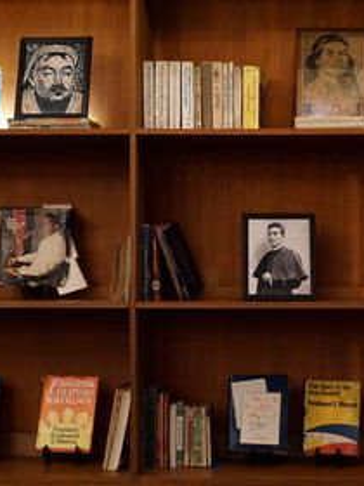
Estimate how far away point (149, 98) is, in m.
2.629
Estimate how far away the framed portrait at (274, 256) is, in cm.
266.8
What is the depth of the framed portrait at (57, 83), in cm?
273.0
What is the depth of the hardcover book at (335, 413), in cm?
268.4
